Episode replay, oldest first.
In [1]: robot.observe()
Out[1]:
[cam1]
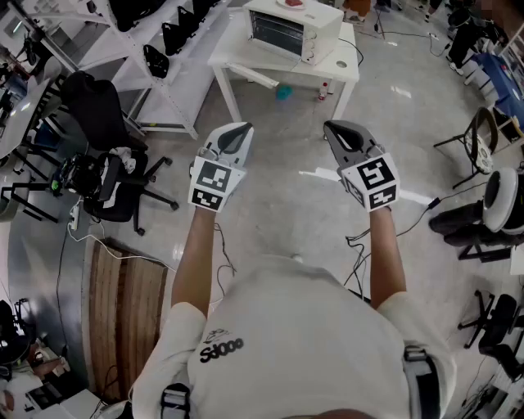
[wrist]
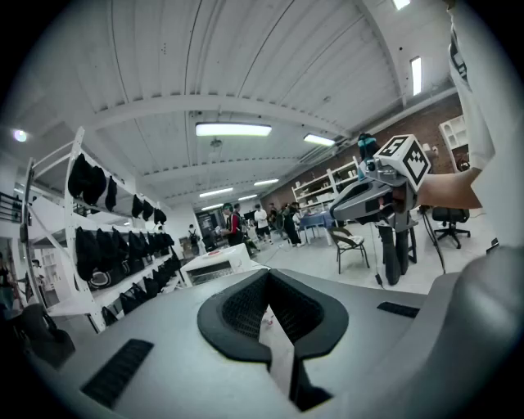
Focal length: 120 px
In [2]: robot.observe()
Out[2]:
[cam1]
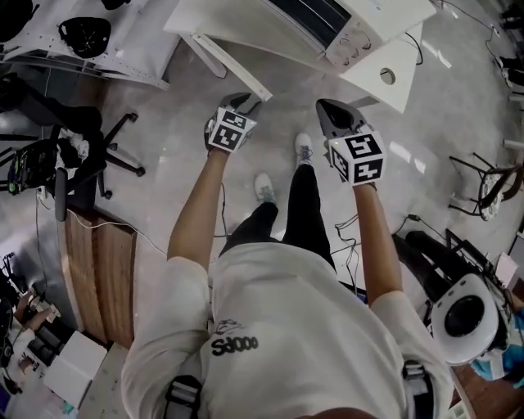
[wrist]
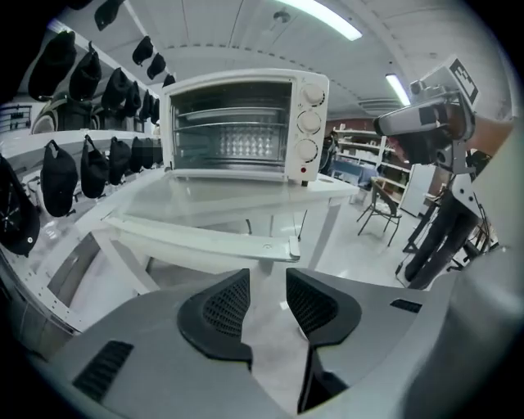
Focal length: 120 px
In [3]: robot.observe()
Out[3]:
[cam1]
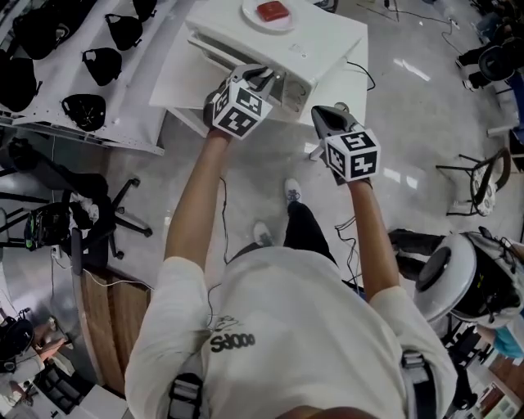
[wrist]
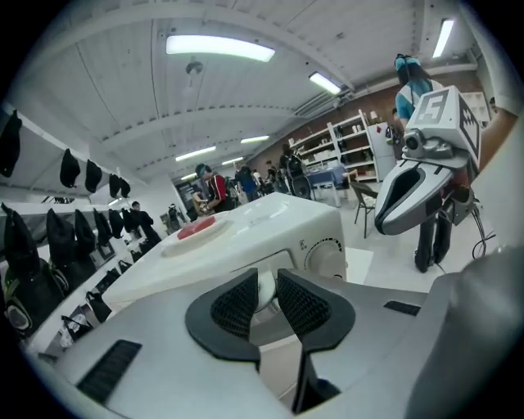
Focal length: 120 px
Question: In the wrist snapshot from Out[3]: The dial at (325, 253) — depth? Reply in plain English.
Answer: Somewhere near 0.13 m.

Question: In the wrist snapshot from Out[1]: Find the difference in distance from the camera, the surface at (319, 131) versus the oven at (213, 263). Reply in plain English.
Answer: 2.31 m more distance.

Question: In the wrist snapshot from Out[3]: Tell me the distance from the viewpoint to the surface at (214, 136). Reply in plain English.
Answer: I'd estimate 3.53 m.

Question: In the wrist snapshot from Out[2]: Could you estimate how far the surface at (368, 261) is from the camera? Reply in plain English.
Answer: I'd say 0.97 m.

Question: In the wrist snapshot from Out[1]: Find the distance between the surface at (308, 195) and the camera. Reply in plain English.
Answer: Approximately 5.01 m.

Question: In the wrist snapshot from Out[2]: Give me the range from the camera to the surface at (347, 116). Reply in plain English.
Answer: Estimated at 3.51 m.

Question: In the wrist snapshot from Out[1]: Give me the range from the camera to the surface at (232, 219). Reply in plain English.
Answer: Its depth is about 2.63 m.

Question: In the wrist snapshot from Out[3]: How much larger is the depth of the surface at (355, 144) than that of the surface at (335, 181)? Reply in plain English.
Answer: 0.74 m.

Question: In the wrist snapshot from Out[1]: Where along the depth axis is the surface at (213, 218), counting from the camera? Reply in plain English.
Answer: Maybe 5.26 m.

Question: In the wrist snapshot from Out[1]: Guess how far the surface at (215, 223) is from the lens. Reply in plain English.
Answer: That's 5.25 m.

